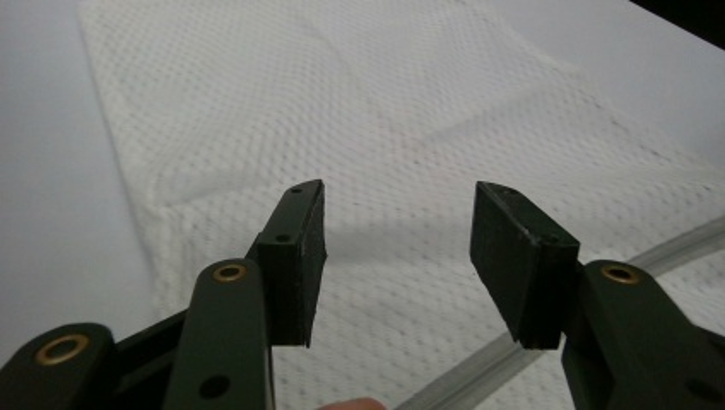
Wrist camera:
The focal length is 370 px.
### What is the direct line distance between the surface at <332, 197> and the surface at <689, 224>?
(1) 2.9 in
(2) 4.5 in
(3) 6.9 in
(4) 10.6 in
(3)

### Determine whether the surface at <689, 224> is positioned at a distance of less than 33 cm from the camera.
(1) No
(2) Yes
(2)

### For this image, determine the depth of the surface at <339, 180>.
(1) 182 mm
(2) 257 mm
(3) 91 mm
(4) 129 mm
(1)

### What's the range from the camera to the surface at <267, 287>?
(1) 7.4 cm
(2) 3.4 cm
(1)

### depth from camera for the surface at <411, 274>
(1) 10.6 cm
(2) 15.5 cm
(2)

